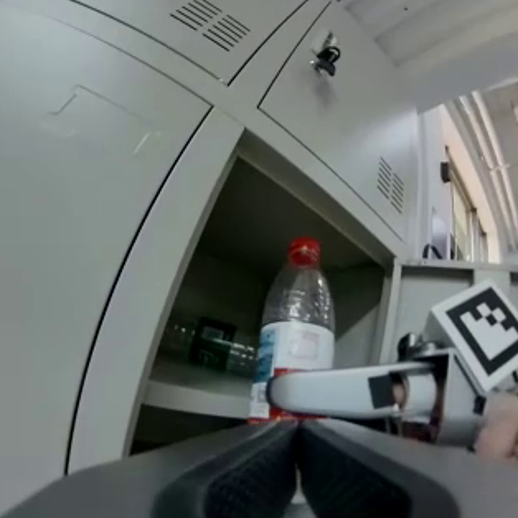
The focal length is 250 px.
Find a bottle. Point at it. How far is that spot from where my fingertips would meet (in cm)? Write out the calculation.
Where the fingertips would meet: at (304, 411), depth ≈ 11.0 cm
Bottle: at (297, 324), depth ≈ 19.0 cm
Forward = object depth - fingertip depth = 19.0 - 11.0 = 8.0 cm
Right of the fingertips ≈ 0.0 cm
Down from the fingertips ≈ -3.2 cm
Distance = √(forward² + right² + down²) = √(8.0² + 0.0² + (-3.2)²) = 8.6 cm
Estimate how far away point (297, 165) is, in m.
0.211
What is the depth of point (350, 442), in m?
0.081
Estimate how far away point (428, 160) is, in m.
1.655
